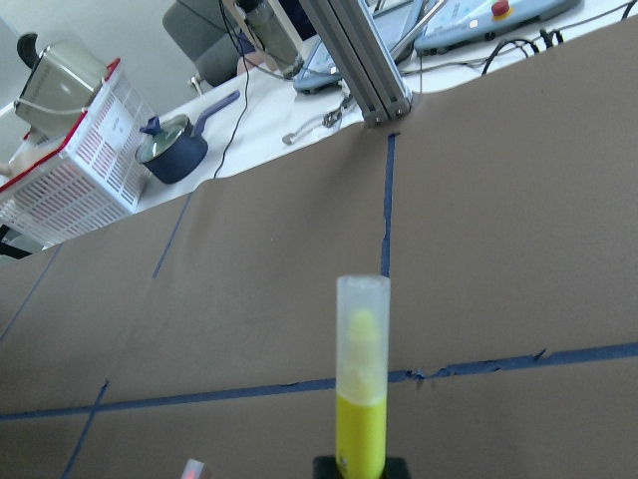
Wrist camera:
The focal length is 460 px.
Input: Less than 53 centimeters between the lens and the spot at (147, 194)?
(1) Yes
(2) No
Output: 2
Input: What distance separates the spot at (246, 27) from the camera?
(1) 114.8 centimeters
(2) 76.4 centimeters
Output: 1
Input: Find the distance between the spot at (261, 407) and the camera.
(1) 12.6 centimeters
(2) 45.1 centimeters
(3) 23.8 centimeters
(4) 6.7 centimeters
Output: 2
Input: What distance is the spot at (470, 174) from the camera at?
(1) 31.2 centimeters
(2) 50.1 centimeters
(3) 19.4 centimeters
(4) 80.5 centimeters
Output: 2
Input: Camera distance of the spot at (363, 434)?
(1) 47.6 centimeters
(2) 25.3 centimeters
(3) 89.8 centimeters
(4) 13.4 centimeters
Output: 4
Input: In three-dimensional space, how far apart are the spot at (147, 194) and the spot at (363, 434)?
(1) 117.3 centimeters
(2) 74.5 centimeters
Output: 1
